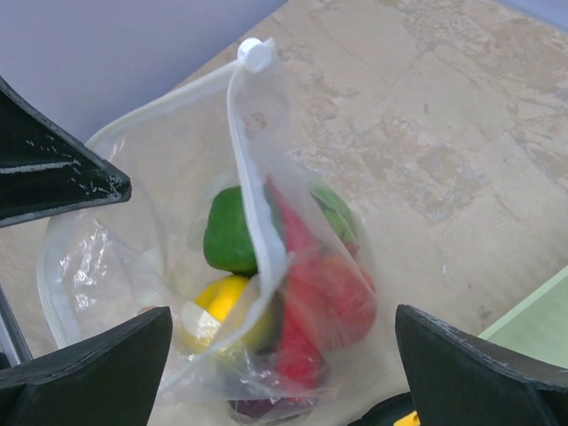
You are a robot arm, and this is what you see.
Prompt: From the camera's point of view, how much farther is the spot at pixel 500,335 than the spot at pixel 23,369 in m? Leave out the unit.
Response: 0.252

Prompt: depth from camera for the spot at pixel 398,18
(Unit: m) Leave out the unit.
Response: 0.519

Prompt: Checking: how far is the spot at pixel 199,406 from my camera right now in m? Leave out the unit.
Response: 0.357

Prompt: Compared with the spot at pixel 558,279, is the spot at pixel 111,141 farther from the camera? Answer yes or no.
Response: No

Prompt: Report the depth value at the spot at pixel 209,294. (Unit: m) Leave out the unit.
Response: 0.294

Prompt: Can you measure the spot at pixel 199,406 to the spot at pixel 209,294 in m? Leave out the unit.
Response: 0.137

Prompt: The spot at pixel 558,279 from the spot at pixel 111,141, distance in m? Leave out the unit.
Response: 0.368

